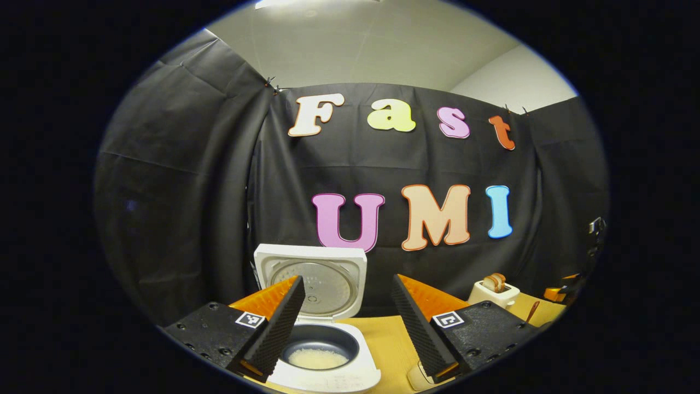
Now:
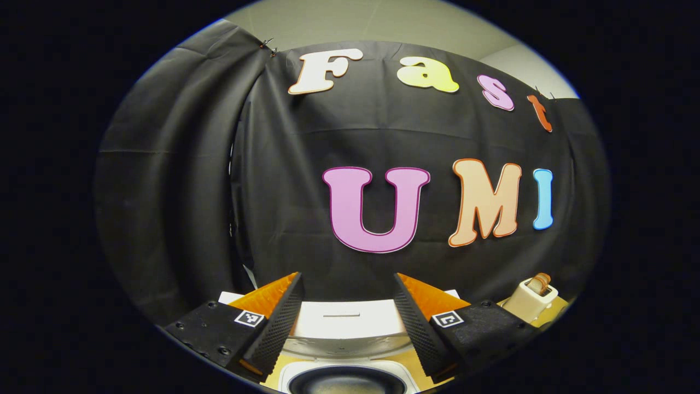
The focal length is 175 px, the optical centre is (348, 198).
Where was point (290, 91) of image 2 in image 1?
[289, 133]
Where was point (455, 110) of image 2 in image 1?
[410, 146]
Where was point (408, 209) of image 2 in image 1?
[370, 223]
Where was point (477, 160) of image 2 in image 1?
[423, 185]
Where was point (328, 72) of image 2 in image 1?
[317, 117]
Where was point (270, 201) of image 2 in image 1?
[275, 215]
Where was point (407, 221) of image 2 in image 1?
[369, 232]
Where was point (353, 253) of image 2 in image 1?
hidden
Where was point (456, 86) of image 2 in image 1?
[413, 125]
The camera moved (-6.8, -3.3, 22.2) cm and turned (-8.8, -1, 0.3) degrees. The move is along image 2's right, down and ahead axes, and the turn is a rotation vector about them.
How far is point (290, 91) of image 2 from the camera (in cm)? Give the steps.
Match in image 1: (289, 133)
Lens distortion: too large to triangulate
Depth by eye ≈ 50.7 cm
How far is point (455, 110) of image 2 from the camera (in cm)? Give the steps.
Match in image 1: (410, 146)
Lens distortion: too large to triangulate
Depth by eye ≈ 41.0 cm
